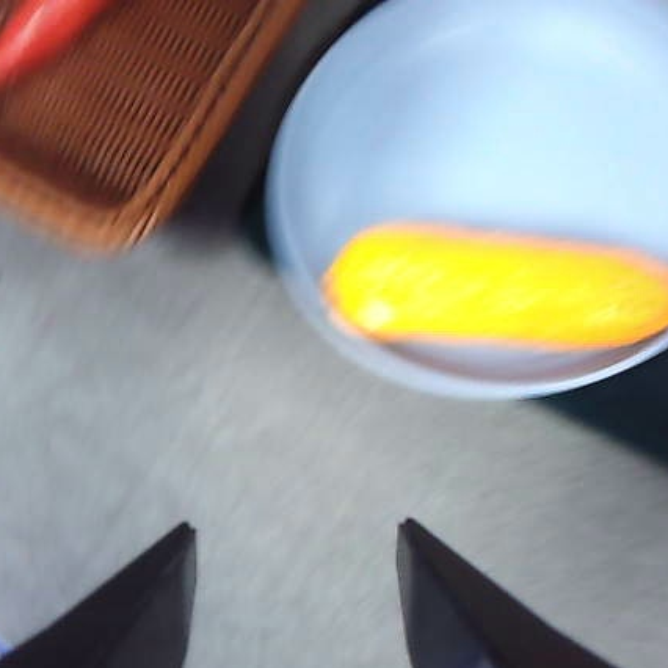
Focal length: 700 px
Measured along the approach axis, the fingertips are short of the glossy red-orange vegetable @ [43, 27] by 12 in.
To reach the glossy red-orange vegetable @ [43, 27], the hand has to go left.
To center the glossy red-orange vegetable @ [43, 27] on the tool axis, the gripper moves 5 in to the left and 4 in up.
